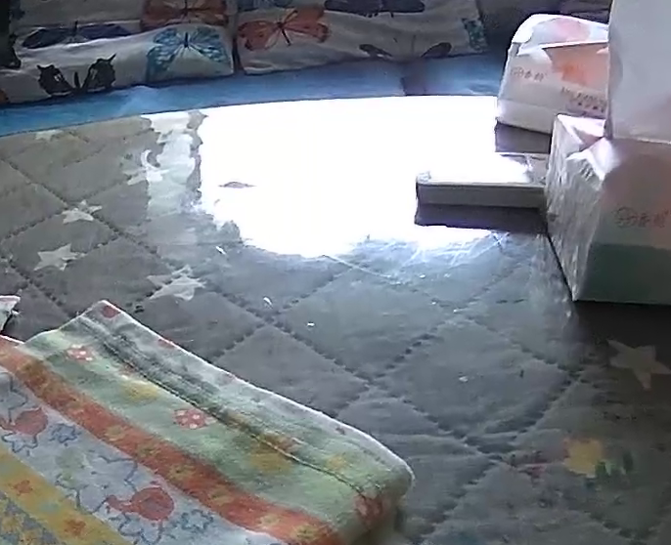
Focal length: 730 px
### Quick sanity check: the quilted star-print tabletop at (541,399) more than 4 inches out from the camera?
yes

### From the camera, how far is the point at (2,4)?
65.5 inches

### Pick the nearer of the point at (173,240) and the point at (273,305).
the point at (273,305)

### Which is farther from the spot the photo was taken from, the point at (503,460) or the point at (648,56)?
the point at (648,56)

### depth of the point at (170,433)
9.2 inches

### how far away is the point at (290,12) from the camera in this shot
66.5 inches

